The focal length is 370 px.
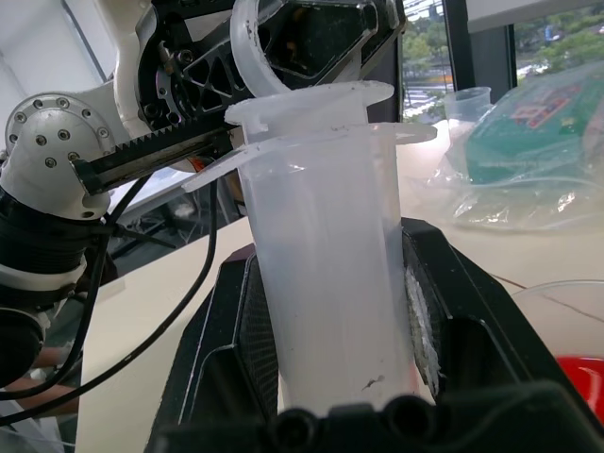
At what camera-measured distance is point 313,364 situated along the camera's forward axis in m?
0.082

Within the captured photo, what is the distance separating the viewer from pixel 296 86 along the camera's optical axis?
3.57 inches

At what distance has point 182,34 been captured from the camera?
120 millimetres

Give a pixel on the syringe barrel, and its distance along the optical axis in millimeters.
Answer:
(330, 274), 76 millimeters

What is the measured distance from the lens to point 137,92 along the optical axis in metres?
0.126

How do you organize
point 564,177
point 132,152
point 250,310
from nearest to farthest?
point 250,310, point 132,152, point 564,177

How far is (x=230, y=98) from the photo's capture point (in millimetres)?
107

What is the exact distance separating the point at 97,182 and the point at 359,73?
0.075 meters

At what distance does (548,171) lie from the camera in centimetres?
39.7

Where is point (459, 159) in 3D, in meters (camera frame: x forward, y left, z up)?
(0.456, -0.200, 0.084)

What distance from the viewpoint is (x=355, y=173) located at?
0.073m

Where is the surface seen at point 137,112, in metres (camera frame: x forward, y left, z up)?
(0.126, 0.055, 0.039)

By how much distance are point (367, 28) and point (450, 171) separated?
1.373 ft

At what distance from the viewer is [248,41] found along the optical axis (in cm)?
8.6

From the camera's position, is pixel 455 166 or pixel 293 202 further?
pixel 455 166

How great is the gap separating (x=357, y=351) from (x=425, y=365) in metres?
0.014

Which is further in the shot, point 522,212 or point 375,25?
point 522,212
